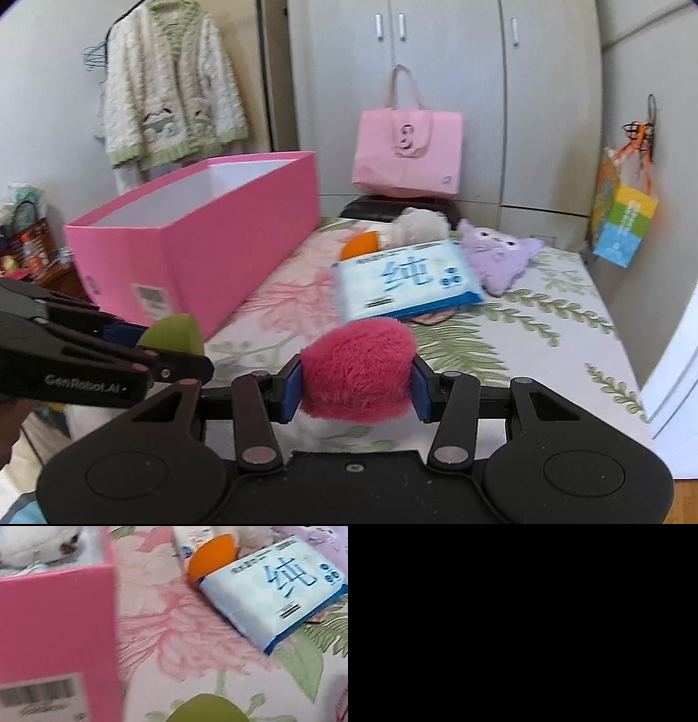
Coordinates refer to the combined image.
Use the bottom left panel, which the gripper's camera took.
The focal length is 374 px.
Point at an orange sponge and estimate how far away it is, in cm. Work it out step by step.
Location: (211, 556)
Opposite edges: (186, 575), (234, 540)
Size in pixels = √((234 - 186)² + (575 - 540)²) = 59 px
Actual size ≈ 5.2 cm
Distance = focal length × actual size / size in pixels = 374 × 5.2 / 59 = 33.0 cm
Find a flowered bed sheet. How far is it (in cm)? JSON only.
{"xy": [173, 631], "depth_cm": 28.4}
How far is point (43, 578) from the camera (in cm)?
12.8
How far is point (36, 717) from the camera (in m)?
0.177
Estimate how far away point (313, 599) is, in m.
0.290
